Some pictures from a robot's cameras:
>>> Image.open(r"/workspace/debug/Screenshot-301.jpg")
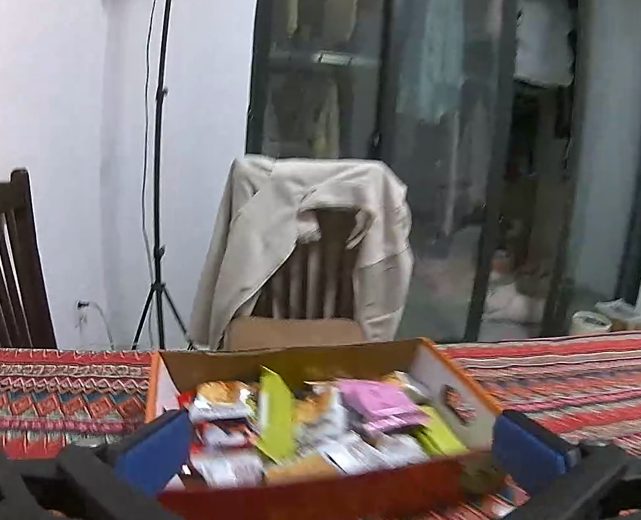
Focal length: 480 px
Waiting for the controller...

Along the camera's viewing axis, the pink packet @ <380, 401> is 0.48 meters out.
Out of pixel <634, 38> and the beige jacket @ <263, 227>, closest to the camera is the beige jacket @ <263, 227>.
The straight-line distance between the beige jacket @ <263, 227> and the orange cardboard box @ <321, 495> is 0.98 meters.
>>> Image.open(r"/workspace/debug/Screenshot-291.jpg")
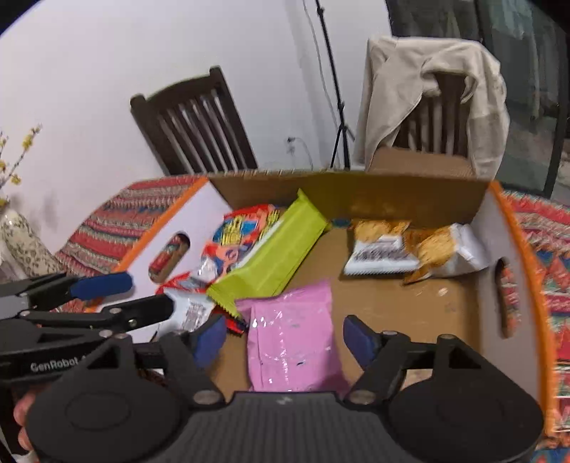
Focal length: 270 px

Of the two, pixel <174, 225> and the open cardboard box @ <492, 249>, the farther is pixel <174, 225>.
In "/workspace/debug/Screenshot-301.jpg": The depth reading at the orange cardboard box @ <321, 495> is 0.34 meters.
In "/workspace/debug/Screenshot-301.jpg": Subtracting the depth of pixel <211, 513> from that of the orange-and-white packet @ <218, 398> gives 0.16 meters.
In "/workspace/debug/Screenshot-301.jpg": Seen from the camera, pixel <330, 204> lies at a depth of 1.29 meters.
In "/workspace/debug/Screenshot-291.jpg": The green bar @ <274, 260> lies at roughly 0.23 meters from the camera.
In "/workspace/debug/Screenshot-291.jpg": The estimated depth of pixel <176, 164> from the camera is 0.71 meters.
